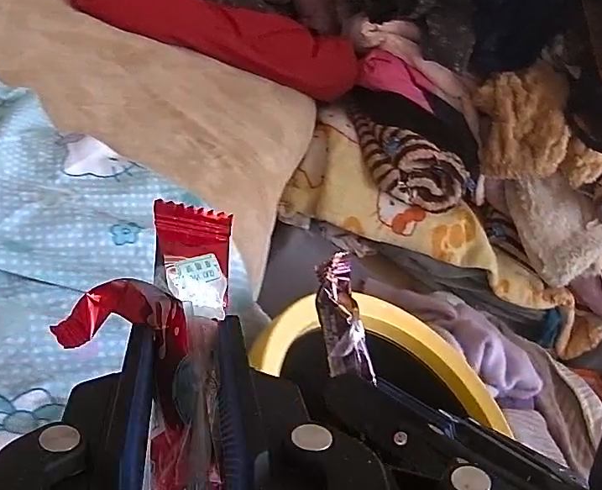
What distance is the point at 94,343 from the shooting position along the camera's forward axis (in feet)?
0.885

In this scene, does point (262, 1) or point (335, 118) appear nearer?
point (262, 1)

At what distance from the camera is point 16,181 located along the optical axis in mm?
319

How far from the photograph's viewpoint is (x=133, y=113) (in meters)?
0.512

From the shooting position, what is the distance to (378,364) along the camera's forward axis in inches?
17.52

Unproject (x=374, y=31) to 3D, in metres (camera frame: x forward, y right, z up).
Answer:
(0.862, 0.145, 0.372)

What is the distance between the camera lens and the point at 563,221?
85.8 cm

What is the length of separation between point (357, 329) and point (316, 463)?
142 mm

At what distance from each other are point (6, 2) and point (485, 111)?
0.788 meters

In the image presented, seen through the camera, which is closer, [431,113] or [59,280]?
[59,280]

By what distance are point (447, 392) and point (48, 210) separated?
36.7cm

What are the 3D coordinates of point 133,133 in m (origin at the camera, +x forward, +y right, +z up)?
(0.482, -0.163, 0.111)

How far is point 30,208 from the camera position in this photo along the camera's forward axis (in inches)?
12.12

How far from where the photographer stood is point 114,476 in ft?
0.225

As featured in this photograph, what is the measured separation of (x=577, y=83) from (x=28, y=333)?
88.8 centimetres

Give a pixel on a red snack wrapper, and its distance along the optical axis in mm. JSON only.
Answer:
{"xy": [190, 272], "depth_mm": 127}

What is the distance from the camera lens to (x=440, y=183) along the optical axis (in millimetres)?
884

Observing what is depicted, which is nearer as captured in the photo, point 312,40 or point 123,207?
point 123,207
